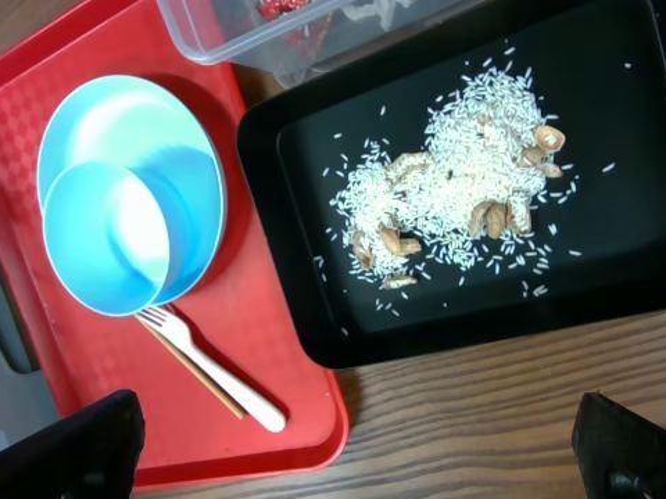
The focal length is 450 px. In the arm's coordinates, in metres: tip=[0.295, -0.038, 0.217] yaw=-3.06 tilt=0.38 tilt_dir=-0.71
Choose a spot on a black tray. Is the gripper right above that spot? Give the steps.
Black tray: at (659, 219)
Going straight down, the gripper lands at: (449, 249)
Offset right in the image ~ 0.124 m
Offset up in the image ~ 0.025 m
Image right, in the arm's axes = (cos(yaw), sin(yaw)) = (cos(-3.06), sin(-3.06)) = (-0.997, -0.082)
Image up, in the arm's axes = (-sin(yaw), cos(yaw)) = (0.082, -0.997)
Move = offset right * image right + offset up * image up = 0.124 * (-0.997, -0.082) + 0.025 * (0.082, -0.997) = (-0.122, -0.035) m
Target = tip + move = (0.295, -0.038) + (-0.122, -0.035) = (0.173, -0.073) m
Distance to move = sqrt((-0.122)**2 + (-0.035)**2) = 0.127 m
Lined up (within 0.02 m)? 0.127 >= 0.02, so no
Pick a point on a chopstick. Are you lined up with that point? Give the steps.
Chopstick: at (190, 366)
Going straight down, the gripper lands at: (449, 249)
Offset right in the image ~ -0.215 m
Offset up in the image ~ -0.113 m
Image right, in the arm's axes = (cos(yaw), sin(yaw)) = (cos(-3.06), sin(-3.06)) = (-0.997, -0.082)
Image up, in the arm's axes = (-sin(yaw), cos(yaw)) = (0.082, -0.997)
Move = offset right * image right + offset up * image up = -0.215 * (-0.997, -0.082) + (-0.113) * (0.082, -0.997) = (0.205, 0.130) m
Target = tip + move = (0.295, -0.038) + (0.205, 0.130) = (0.500, 0.092) m
Distance to move = sqrt(0.205**2 + 0.130**2) = 0.243 m
Lined up (within 0.02 m)? 0.243 >= 0.02, so no
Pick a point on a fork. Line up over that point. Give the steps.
Fork: at (157, 318)
Going straight down, the gripper lands at: (449, 249)
Offset right in the image ~ -0.246 m
Offset up in the image ~ -0.072 m
Image right, in the arm's axes = (cos(yaw), sin(yaw)) = (cos(-3.06), sin(-3.06)) = (-0.997, -0.082)
Image up, in the arm's axes = (-sin(yaw), cos(yaw)) = (0.082, -0.997)
Move = offset right * image right + offset up * image up = -0.246 * (-0.997, -0.082) + (-0.072) * (0.082, -0.997) = (0.239, 0.092) m
Target = tip + move = (0.295, -0.038) + (0.239, 0.092) = (0.534, 0.054) m
Distance to move = sqrt(0.239**2 + 0.092**2) = 0.256 m
Lined up already (within 0.02 m)? 0.256 >= 0.02, so no
